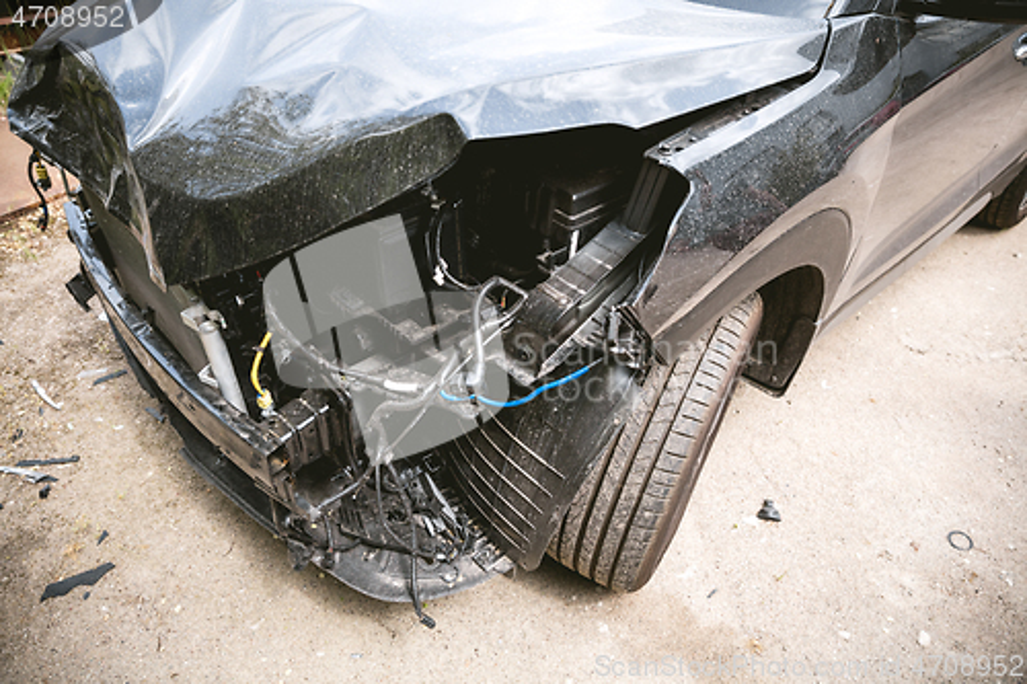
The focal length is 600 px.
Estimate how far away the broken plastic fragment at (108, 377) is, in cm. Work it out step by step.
Endpoints: (92, 383), (127, 370)
True span ≈ 15.5 cm
Span in the image = √((127 - 92)² + (383 - 370)²) = 37 px
Distance from the camera = focal length × true span / span in the image = 600 × 15.5 / 37 = 251.4 cm
